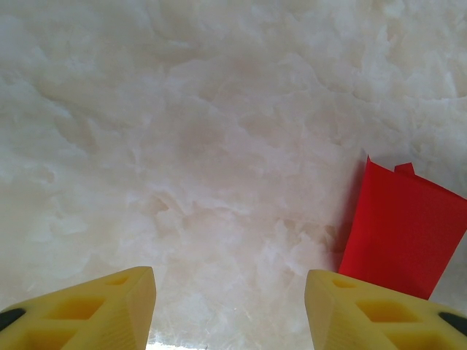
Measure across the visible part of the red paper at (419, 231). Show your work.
Physical size ≈ 8.2 cm
Opposite edges: (355, 215), (458, 242)
Size in pixels = sqrt((458 - 355)^2 + (242 - 215)^2) = 106 px
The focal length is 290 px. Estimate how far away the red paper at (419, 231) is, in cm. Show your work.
Depth = focal length * physical size / size in pixels = 290 * 8.2 / 106 = 22.4 cm
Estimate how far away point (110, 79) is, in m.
0.178
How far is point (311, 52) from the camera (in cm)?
22.3
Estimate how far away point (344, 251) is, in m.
0.229
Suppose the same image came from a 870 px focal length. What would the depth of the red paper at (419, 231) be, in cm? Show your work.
Depth = focal length * physical size / size in pixels = 870 * 8.2 / 106 = 67.3 cm
